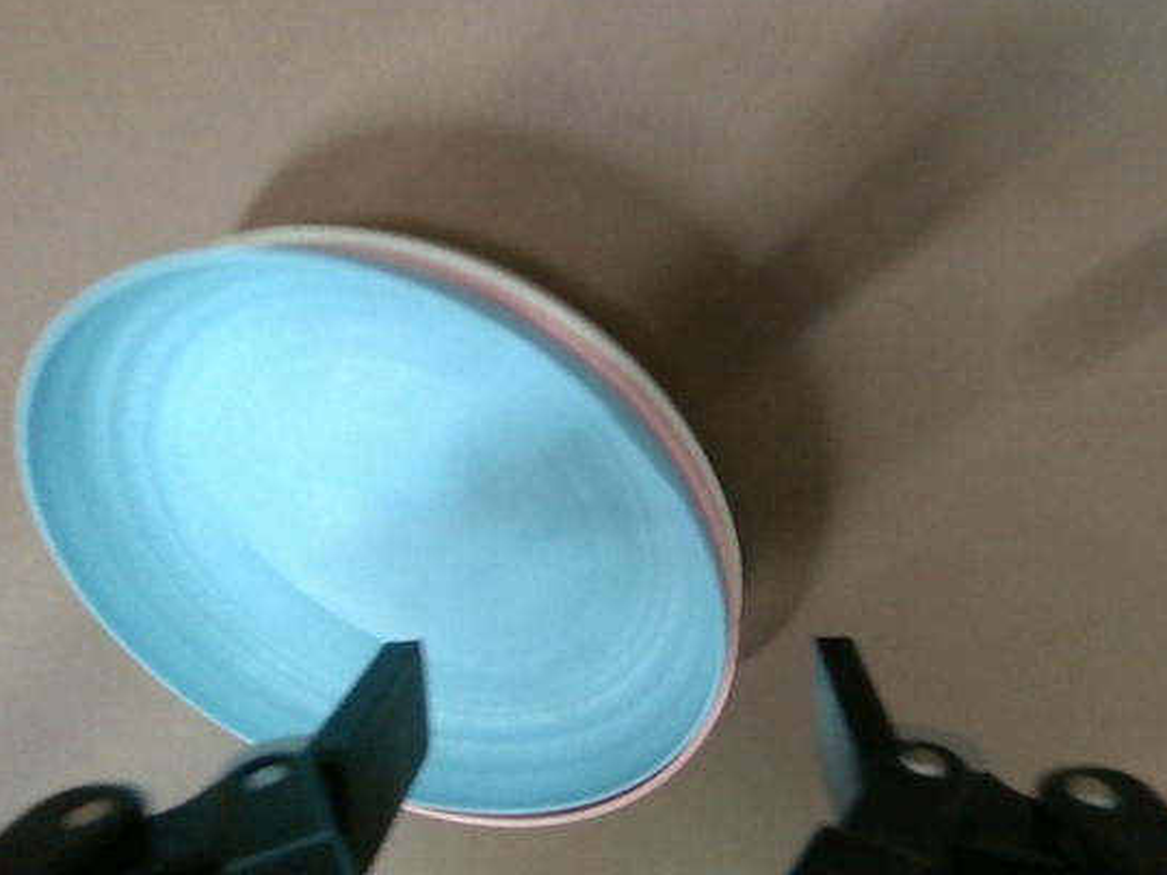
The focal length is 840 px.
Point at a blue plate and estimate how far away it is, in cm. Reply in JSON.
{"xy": [366, 529], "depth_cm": 24.4}
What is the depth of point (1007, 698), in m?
0.255
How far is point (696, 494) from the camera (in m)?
0.206
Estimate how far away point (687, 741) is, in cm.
22.5
